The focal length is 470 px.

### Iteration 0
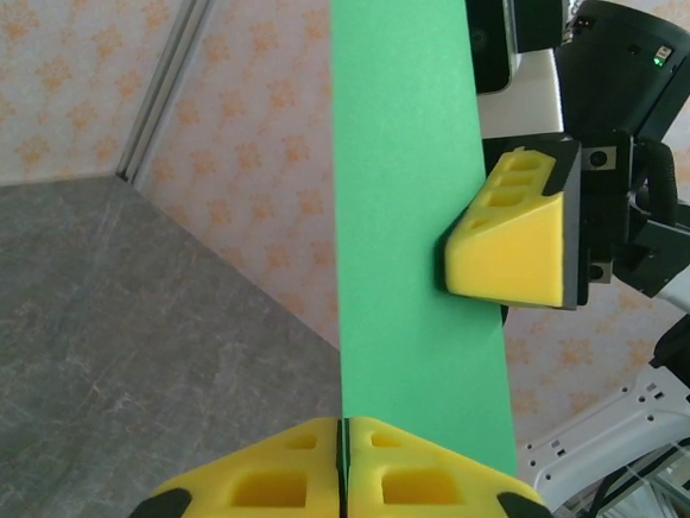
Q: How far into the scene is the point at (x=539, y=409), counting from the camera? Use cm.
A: Around 77.7 centimeters.
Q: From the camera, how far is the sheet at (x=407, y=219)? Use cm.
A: About 13.1 centimeters from the camera.
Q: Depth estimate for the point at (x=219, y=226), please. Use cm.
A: I'd estimate 88.9 centimeters.

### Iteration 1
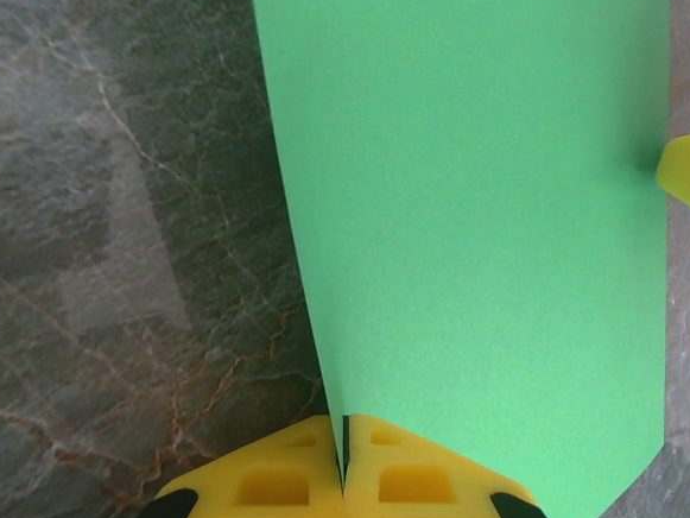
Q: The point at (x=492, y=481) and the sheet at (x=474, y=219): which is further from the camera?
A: Looks like the sheet at (x=474, y=219).
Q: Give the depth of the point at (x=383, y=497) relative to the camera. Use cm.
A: Roughly 6.8 centimeters from the viewpoint.
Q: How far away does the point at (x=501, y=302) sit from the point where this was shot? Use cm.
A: Its depth is about 12.6 centimeters.
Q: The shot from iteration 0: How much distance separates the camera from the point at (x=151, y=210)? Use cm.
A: 81.6 centimeters, roughly.
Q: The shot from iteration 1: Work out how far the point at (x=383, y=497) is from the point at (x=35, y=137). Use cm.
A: The distance is about 7.0 centimeters.
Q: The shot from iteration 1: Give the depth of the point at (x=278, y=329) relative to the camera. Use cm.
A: About 8.7 centimeters.
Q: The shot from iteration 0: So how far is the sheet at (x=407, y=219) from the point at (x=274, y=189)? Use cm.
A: Estimated: 72.8 centimeters.
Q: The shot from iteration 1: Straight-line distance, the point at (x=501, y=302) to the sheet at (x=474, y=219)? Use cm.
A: Just about 2.6 centimeters.
